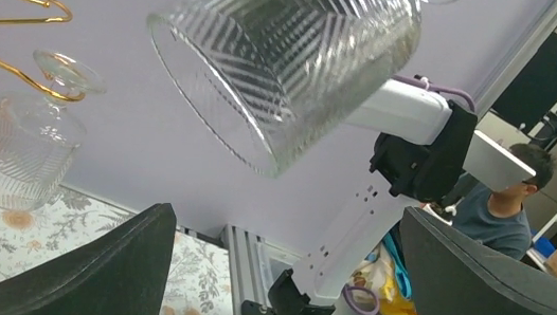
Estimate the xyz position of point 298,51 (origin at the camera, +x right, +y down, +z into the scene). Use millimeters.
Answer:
(6, -34, 144)

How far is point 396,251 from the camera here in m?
0.963

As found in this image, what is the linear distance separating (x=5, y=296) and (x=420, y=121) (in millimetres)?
450

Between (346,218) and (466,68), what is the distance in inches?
18.14

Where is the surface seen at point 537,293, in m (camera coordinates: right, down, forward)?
(0.044, 0.023, 0.076)

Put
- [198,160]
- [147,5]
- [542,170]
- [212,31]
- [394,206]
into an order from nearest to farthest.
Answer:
[212,31] → [394,206] → [147,5] → [198,160] → [542,170]

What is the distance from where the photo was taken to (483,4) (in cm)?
80.2

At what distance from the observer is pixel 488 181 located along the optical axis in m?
1.229

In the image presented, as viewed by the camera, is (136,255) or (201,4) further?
(201,4)

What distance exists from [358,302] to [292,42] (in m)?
0.876

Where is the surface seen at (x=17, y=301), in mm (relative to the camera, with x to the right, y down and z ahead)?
(-42, 23, 74)

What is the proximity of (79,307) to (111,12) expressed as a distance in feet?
2.400

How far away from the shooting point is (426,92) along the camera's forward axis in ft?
1.587

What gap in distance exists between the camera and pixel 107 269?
0.318ft

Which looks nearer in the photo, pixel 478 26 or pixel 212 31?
pixel 212 31

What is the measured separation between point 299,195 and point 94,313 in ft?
2.830

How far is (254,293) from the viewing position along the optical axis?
798 millimetres

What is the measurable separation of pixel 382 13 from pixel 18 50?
0.741 m

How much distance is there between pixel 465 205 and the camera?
6.693 ft

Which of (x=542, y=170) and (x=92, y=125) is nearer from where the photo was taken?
(x=92, y=125)

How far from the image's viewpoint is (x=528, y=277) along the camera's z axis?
0.085 m

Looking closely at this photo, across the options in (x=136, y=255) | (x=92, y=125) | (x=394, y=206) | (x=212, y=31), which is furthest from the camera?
(x=92, y=125)

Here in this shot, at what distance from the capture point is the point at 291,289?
627mm
